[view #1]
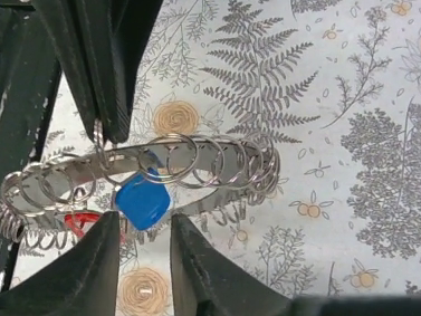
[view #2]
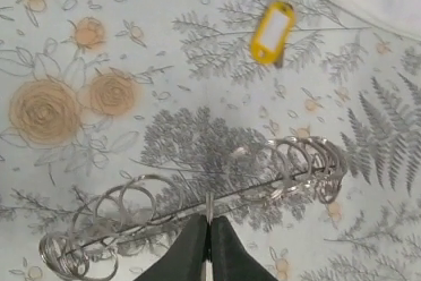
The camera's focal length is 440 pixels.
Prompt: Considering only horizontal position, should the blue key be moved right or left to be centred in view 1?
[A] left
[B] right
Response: [B] right

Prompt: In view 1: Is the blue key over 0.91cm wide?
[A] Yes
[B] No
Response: [A] Yes

